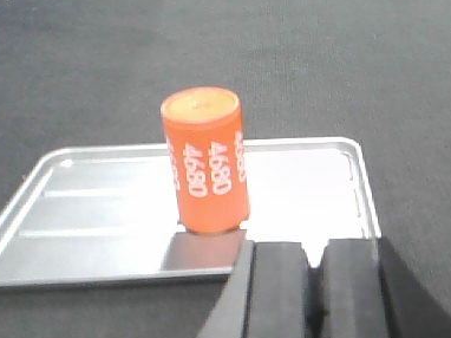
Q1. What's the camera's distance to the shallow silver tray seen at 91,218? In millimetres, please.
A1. 383 millimetres or so.

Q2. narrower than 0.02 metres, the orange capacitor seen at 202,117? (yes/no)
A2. no

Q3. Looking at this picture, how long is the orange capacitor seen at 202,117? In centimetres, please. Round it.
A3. It measures roughly 9 centimetres.

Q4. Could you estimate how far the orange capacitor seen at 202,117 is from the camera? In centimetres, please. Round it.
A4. Close to 34 centimetres.

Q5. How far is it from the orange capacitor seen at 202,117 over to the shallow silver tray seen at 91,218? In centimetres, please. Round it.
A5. Around 11 centimetres, point to point.

